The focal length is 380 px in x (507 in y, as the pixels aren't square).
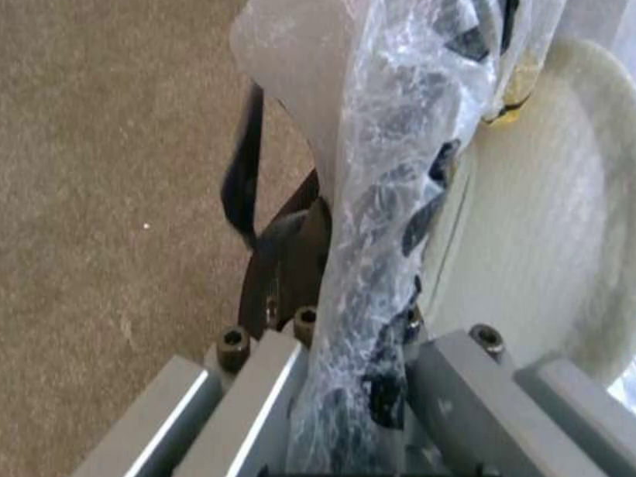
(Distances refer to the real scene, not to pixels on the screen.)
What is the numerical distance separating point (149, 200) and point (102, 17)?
197 mm

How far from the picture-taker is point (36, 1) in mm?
412

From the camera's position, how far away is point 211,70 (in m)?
0.451

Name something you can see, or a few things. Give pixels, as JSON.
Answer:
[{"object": "white slipper", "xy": [561, 219]}, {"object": "bag", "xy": [366, 259]}]

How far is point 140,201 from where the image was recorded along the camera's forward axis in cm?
37.3

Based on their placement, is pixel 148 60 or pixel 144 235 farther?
pixel 148 60

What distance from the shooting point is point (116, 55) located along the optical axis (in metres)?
0.420

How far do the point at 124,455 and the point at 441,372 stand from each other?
68mm

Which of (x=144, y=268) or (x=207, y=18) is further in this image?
(x=207, y=18)

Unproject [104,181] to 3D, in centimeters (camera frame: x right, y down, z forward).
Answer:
(-21.7, -4.3, 36.8)

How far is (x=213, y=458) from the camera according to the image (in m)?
0.066

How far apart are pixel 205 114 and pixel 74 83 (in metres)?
0.142

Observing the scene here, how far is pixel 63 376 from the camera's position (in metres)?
0.305

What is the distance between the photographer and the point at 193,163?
40.4 centimetres

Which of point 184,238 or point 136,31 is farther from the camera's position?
point 136,31

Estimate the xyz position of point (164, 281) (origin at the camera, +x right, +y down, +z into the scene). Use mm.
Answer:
(-147, 31, 355)

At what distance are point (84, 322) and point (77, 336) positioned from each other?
10 mm

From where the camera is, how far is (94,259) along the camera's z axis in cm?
34.2
